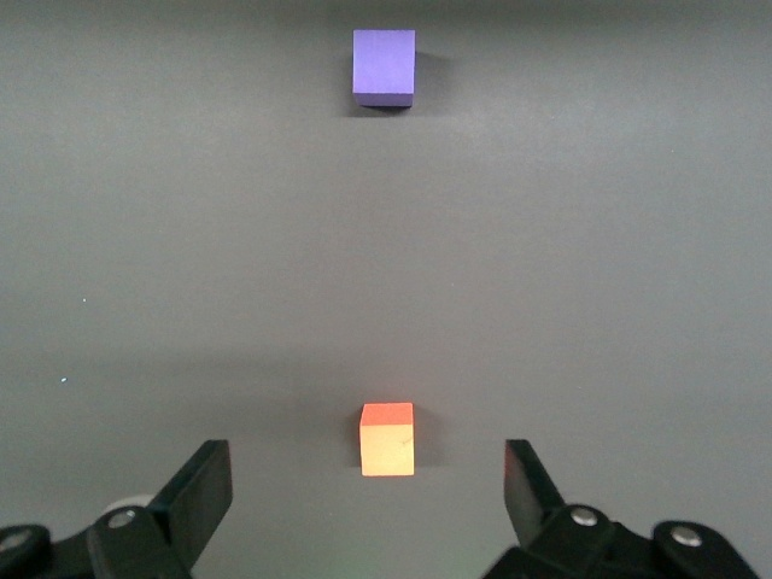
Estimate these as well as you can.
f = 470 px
(1) Does the width of the purple block seen at (384, 53) exceed 6 inches? (Y/N)
Solution: N
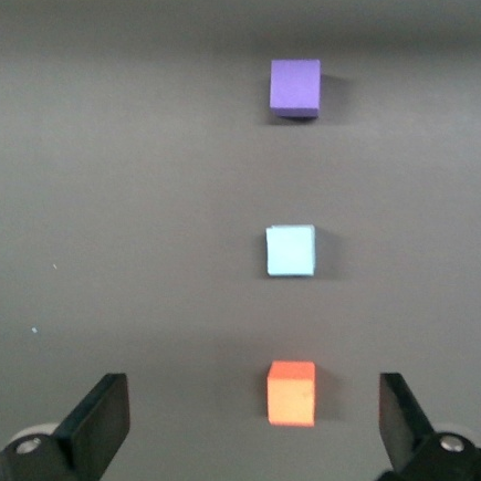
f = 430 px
(2) Does the width of the light blue block seen at (289, 241) exceed 2 inches? (Y/N)
Solution: Y
